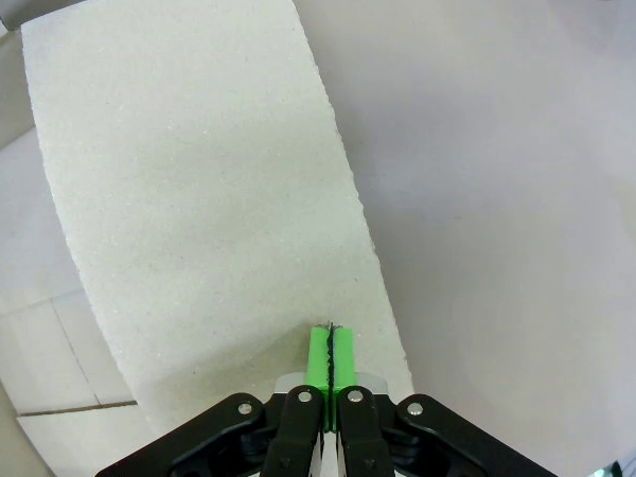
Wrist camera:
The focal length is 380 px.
The photo places the surface at x=269, y=166 at a depth of 6 inches.
Of the surface at x=429, y=349 and the surface at x=166, y=360, the one in front from the camera's view is the surface at x=166, y=360.
From the lens, the surface at x=69, y=141 is about 5 inches away.
The camera sees the surface at x=180, y=189 at a depth of 5 inches.
